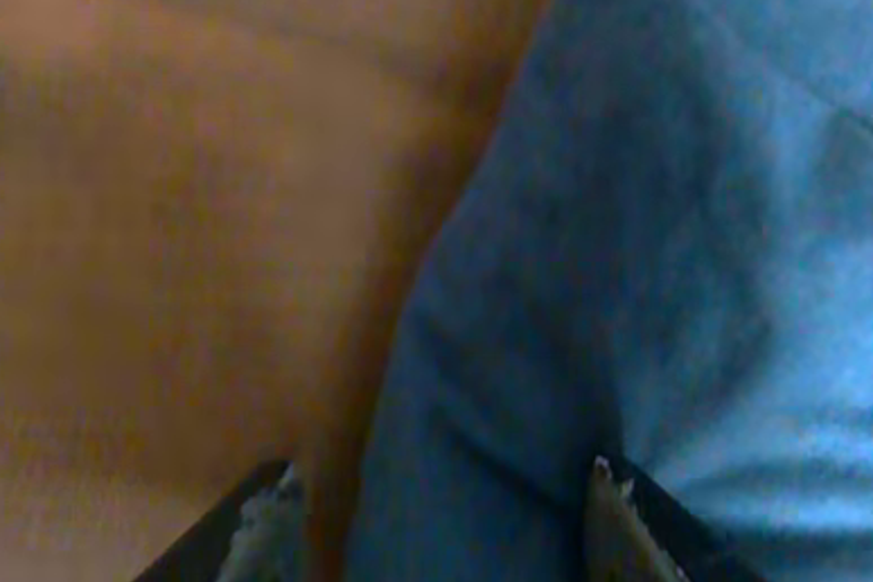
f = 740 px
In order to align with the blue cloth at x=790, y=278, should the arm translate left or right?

Right.

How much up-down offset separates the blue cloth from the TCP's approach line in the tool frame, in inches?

0.4 inches up.

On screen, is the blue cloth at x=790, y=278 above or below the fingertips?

Above.

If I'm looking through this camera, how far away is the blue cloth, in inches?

Approx. 4.9 inches.

